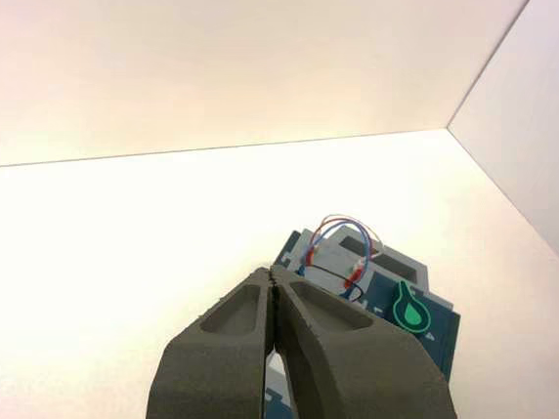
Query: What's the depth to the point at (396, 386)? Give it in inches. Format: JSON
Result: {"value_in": 2.8}
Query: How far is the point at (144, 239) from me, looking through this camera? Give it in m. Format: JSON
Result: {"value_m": 0.550}
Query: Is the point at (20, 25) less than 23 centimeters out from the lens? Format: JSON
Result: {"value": false}
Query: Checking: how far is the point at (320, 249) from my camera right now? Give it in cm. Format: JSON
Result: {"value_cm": 52.4}
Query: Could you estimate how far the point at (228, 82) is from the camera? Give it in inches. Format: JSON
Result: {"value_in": 23.7}
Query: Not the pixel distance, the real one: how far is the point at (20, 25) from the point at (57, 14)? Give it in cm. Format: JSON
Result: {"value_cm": 4.1}
